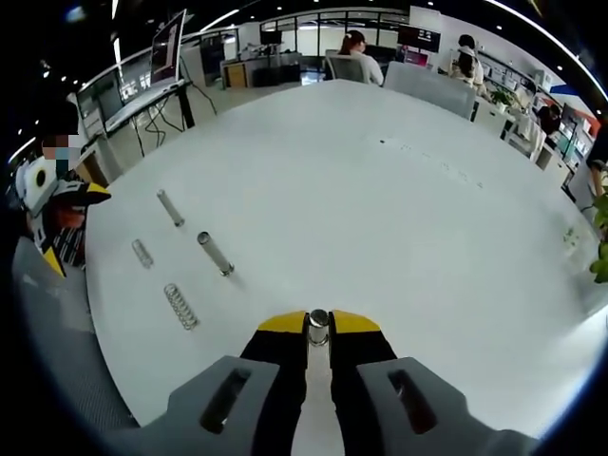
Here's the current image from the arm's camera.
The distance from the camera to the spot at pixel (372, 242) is 8.4 in.
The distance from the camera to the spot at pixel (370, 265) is 7.7 in.
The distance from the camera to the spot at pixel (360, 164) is 12.4 in.
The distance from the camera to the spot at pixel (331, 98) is 23.1 in.
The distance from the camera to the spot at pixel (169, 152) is 15.4 in.
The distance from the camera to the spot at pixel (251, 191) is 10.8 in.
